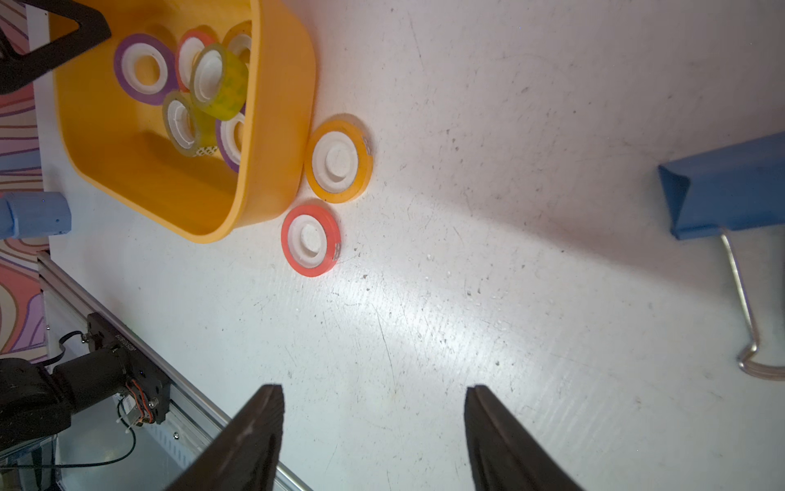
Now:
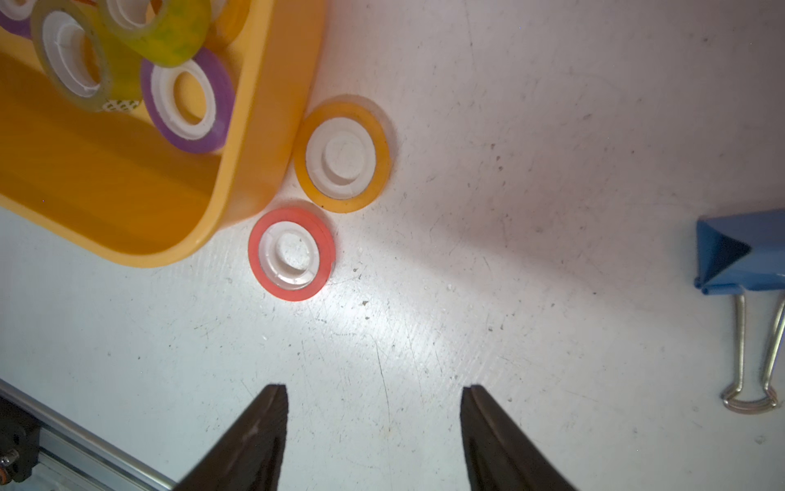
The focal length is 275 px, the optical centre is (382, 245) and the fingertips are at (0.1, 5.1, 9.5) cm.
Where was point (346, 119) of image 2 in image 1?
[335, 132]
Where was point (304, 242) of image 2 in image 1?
[318, 230]
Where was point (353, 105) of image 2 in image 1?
[341, 121]
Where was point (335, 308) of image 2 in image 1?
[344, 282]
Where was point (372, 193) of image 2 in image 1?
[361, 185]
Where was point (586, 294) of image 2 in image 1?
[555, 253]
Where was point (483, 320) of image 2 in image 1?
[462, 286]
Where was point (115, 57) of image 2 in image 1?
[201, 120]
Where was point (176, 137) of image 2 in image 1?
[233, 164]
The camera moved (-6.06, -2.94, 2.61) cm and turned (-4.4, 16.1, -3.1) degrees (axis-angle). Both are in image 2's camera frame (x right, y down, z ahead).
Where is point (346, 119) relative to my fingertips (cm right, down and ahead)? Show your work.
Same point in image 1: (335, 132)
Lens distortion: small
Corrected for the turn = (335, 132) rotated by (4.4, -16.1, 3.1) degrees = (253, 89)
Parallax in x = 253 − 346 = -93 px
Pixels from centre = 253 − 382 = -129 px
Depth = (focal length × move right − pixels from centre × move ahead) / parallax = (275 × (-6.06) − (-129) × 2.61) / (-93) = (-1666.5 − (-336.69)) / (-93) = -1329.81 / (-93) = 14.3 cm
Right of the camera ≈ -1.9 cm
Down from the camera ≈ -6.1 cm
Offset = (right, down, depth) − fingertips = (-1.9, -6.1, 14.3) − (0.1, 5.1, 9.5) = (-2.0, -11.2, 4.8) cm
Between the fingers? no
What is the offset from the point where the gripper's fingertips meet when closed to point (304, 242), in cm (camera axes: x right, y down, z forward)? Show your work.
Same point in image 1: (318, 230)
Lens distortion: small
Corrected for the turn = (318, 230) rotated by (4.4, -16.1, 3.1) degrees = (229, 199)
Parallax in x = 229 − 304 = -75 px
Pixels from centre = 229 − 382 = -153 px
Depth = (focal length × move right − pixels from centre × move ahead) / parallax = (275 × (-6.06) − (-153) × 2.61) / (-75) = (-1666.5 − (-399.33)) / (-75) = -1267.17 / (-75) = 16.9 cm
Right of the camera = (x − centre x) × depth / focal length = (304 − 382) × 16.9 / 275 = -4.8 cm
Down from the camera = (y − centre y) × depth / focal length = (242 − 245) × 16.9 / 275 = -0.2 cm
Offset = (right, down, depth) − fingertips = (-4.8, -0.2, 16.9) − (0.1, 5.1, 9.5) = (-4.9, -5.3, 7.4) cm
Between the fingers? no
